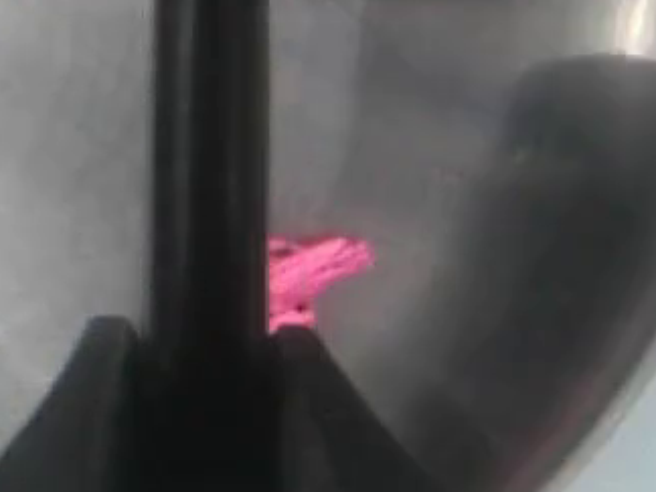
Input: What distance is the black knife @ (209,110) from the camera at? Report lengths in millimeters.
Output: 106 millimeters
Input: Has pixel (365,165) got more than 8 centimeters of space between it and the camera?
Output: yes
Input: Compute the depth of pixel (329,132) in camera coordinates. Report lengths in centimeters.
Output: 13 centimeters
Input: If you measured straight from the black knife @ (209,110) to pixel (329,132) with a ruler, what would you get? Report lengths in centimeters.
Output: 3 centimeters
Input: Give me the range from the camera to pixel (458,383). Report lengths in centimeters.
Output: 14 centimeters
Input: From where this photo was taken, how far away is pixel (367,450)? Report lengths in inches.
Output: 3 inches
